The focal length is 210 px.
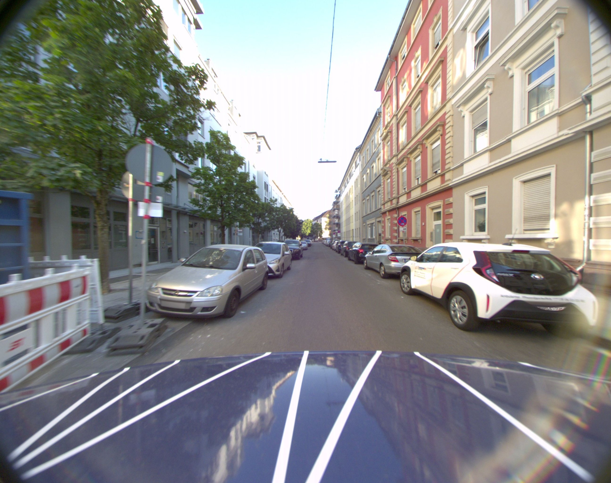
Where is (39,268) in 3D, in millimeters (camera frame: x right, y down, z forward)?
(-4236, 394, 3402)

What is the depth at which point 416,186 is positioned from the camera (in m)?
14.5

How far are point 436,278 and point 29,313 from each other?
235 inches

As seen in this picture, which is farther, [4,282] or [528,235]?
[528,235]

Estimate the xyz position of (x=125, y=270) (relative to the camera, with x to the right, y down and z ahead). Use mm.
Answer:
(-3531, 523, 4173)

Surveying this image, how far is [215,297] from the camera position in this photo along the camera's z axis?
13.2 ft

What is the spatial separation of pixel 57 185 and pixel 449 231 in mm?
13930

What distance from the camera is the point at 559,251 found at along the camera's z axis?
6097mm

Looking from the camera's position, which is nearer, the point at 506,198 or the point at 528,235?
the point at 528,235

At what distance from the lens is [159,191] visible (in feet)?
10.8

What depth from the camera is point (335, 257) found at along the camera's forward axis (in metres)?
20.3

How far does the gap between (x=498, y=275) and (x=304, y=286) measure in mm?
5476

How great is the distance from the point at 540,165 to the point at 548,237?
2.25m

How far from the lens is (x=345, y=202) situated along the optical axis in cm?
5134

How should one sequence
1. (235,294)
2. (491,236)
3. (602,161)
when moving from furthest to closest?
(491,236)
(602,161)
(235,294)

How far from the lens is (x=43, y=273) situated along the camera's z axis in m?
3.32

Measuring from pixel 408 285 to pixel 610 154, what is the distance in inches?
206

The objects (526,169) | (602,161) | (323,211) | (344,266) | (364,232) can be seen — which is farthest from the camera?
(323,211)

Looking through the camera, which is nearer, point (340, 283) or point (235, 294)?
point (235, 294)

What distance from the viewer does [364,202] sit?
100ft

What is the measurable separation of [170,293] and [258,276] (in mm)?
2482

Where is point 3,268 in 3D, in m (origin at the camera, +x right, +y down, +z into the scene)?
(-3.92, 0.32, 2.77)

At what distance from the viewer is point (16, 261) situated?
2.79 metres
